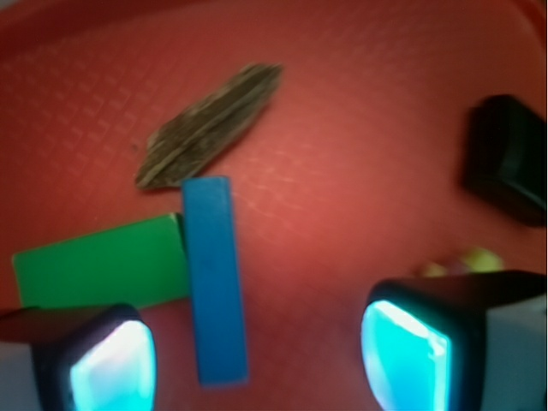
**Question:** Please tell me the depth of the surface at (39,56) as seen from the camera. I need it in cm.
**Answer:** The surface at (39,56) sits about 11.4cm away.

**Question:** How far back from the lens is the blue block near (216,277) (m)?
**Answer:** I'd estimate 0.084m.

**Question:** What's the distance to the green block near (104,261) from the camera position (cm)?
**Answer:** I'd say 9.8cm.

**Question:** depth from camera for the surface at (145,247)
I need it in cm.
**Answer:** The surface at (145,247) sits about 9.9cm away.

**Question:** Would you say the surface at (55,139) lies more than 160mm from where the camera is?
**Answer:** No.

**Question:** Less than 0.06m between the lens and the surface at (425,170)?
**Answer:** No.

